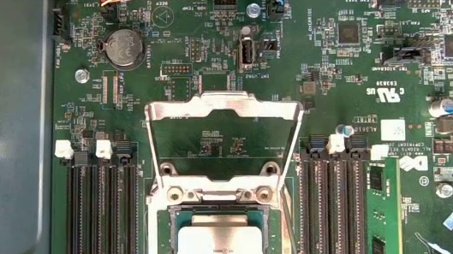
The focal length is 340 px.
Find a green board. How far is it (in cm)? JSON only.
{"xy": [319, 56], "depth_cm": 18.4}
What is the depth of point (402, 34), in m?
0.184
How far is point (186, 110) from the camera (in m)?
0.131
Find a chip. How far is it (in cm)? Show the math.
Pixel: (348, 29)
Edges: (348, 22), (348, 44)
Apparent size = 44 − 22 = 22 px
Physical size ≈ 1.2 cm
Distance from the camera = focal length × physical size / apparent size = 340 × 1.2 / 22 = 18.5 cm
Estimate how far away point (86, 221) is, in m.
0.178
